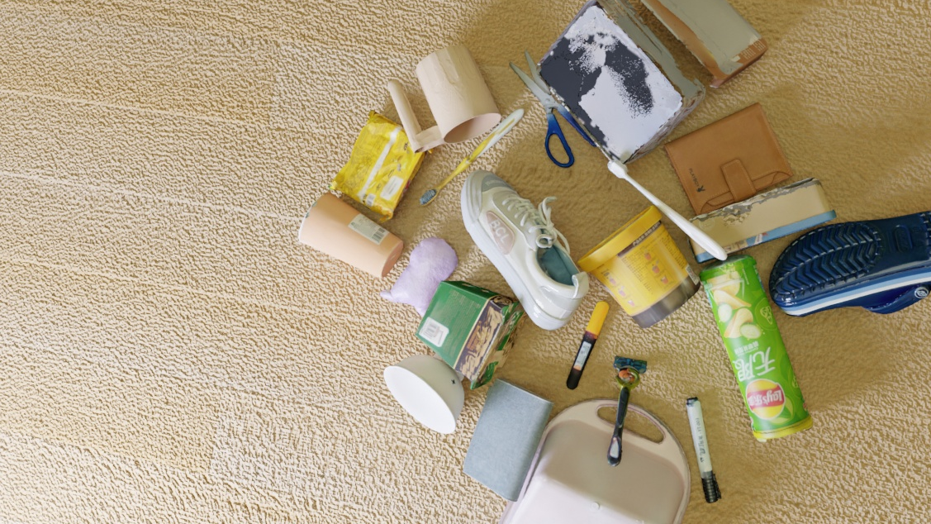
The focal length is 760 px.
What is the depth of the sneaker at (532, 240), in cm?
93.7
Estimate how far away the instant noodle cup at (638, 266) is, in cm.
93.4
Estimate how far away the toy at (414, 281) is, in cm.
101.5
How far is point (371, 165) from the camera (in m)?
1.010
